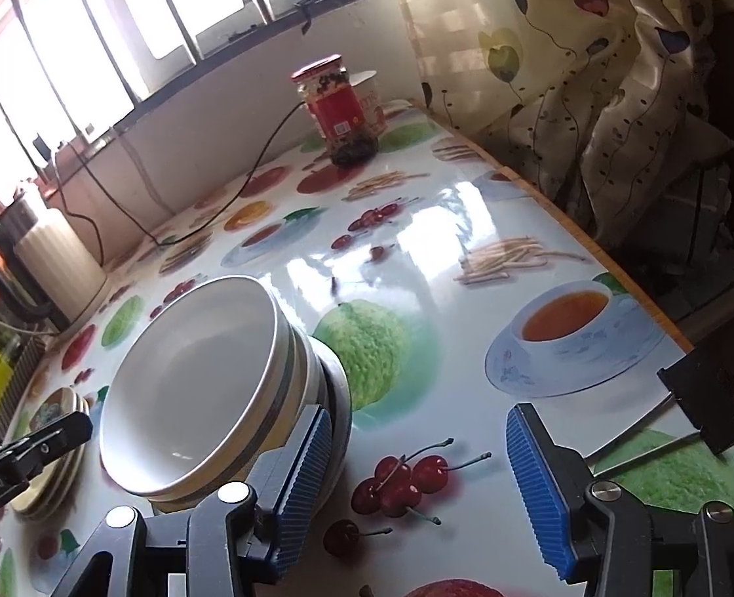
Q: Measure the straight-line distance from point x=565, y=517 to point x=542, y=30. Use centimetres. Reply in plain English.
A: Just about 57.3 centimetres.
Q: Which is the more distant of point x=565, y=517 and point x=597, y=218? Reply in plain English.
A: Point x=597, y=218 is further away.
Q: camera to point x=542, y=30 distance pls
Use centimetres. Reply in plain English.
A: About 41.8 centimetres.
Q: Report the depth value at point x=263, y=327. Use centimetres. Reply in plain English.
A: Around 17.8 centimetres.
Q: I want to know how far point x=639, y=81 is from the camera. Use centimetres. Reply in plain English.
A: Around 35.9 centimetres.
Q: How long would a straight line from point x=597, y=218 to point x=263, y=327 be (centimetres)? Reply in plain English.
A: Just about 46.4 centimetres.
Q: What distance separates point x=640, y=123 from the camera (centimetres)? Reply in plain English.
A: About 37.2 centimetres from the camera.
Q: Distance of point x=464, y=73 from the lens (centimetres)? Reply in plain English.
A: That's 49.3 centimetres.
